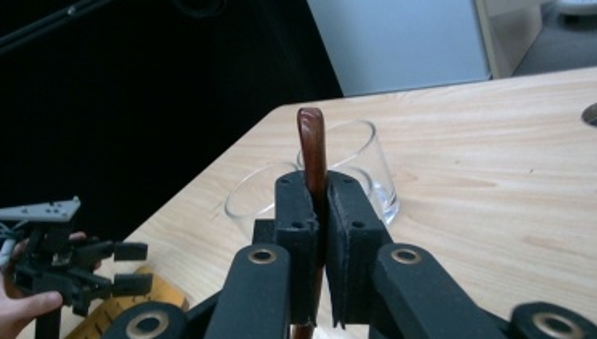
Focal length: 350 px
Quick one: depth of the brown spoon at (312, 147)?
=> 3.9 inches
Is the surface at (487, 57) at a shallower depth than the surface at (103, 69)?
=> nope
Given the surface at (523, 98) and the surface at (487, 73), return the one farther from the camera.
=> the surface at (487, 73)
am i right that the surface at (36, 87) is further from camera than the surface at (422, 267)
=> yep
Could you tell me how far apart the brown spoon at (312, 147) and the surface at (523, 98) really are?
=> 14.6 inches
